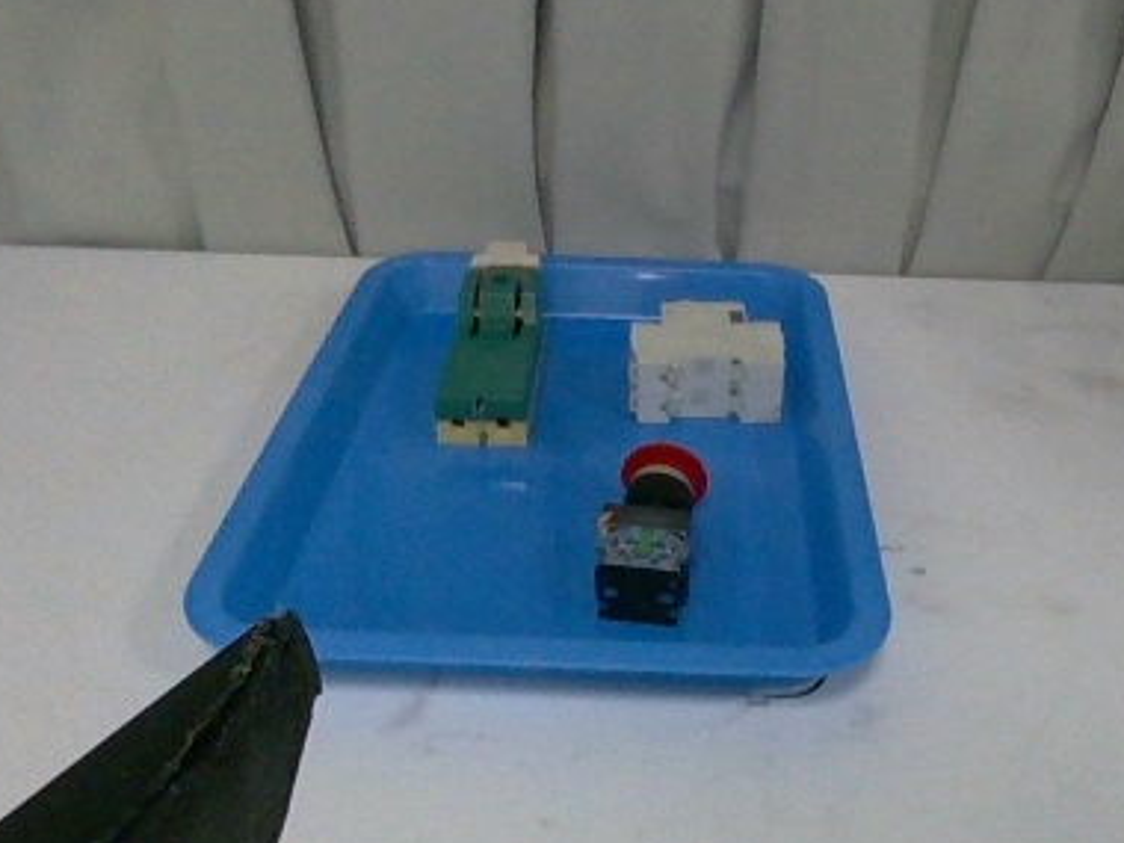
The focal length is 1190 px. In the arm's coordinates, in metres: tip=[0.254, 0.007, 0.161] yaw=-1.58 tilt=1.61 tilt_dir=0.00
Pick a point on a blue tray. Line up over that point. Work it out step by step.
Blue tray: pixel (418, 554)
Going straight down, the gripper lands: below the picture
Offset right in the picture ≈ -0.106 m
Offset up in the picture ≈ 0.330 m
Picture right, in the arm's axes = (cos(yaw), sin(yaw)) = (cos(-1.58), sin(-1.58)) = (-0.009, -1.000)
Picture up, in the arm's axes = (-sin(yaw), cos(yaw)) = (1.000, -0.009)
Move = offset right · picture right + offset up · picture up = -0.106 · (-0.009, -1.000) + 0.330 · (1.000, -0.009) = (0.331, 0.103) m
Target = tip + move = (0.254, 0.007) + (0.331, 0.103) = (0.585, 0.110) m
Length of the move = √(0.331² + 0.103²) = 0.347 m
Lined up to begin with (within 0.02 m)? 0.347 ≥ 0.02, so no
